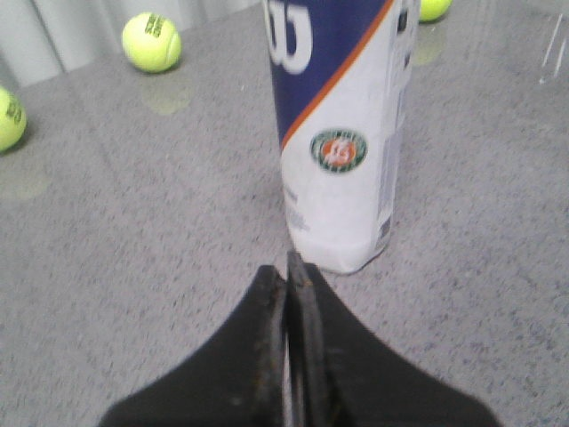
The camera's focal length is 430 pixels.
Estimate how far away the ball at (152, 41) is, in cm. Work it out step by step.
Actual span ≈ 6.6 cm
Endpoints: (126, 55), (176, 30)
Apparent span = √((176 − 126)² + (55 − 30)²) = 56 px
Distance from the camera = focal length × actual span ÷ apparent span = 430 × 6.6 ÷ 56 = 50.7 cm
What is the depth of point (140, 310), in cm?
29.7
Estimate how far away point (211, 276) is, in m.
0.313
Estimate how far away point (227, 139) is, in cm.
43.2
